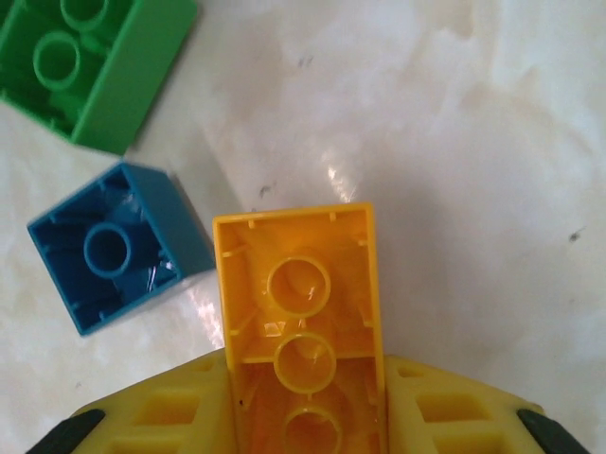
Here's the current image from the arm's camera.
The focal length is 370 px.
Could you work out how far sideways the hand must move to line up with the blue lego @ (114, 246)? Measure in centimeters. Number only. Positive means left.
5

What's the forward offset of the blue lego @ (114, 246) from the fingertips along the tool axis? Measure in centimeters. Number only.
2

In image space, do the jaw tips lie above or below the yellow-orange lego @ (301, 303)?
Below.

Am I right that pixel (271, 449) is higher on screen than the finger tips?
No.

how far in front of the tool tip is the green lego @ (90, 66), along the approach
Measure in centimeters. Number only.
3

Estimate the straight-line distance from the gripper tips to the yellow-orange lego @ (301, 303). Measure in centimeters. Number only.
2

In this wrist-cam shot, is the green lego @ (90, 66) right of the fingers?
No.

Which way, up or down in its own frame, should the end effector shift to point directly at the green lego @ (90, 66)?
up

